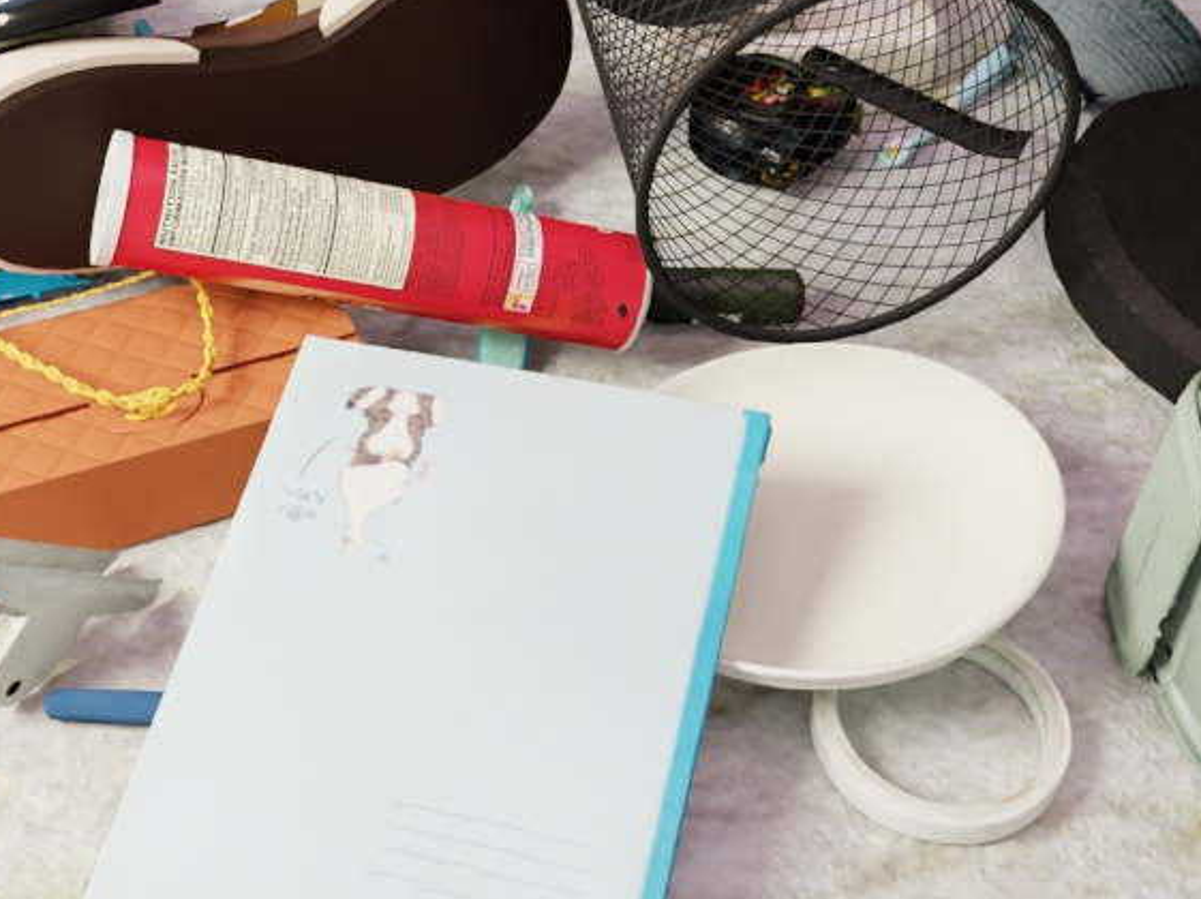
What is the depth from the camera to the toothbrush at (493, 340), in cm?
85.2
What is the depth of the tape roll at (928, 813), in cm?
70.3
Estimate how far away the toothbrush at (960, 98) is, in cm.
100.8
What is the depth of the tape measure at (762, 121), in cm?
94.6
